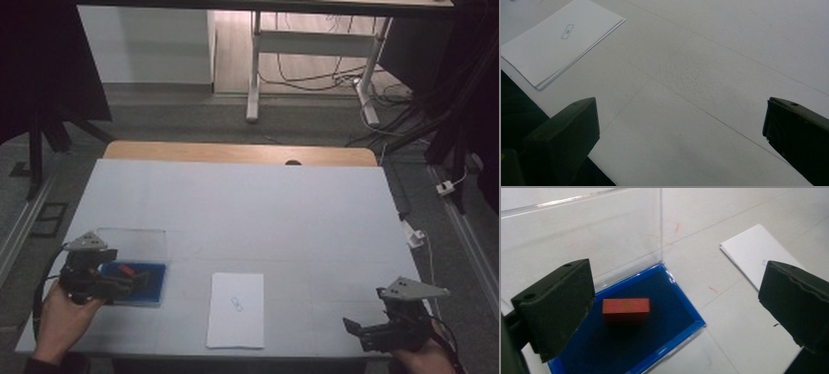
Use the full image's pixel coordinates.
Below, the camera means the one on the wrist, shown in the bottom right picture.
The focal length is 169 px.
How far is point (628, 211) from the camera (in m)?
0.235
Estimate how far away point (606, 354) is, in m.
0.140
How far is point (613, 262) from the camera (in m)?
0.195
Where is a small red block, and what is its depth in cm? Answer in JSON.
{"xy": [626, 310], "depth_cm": 12.4}
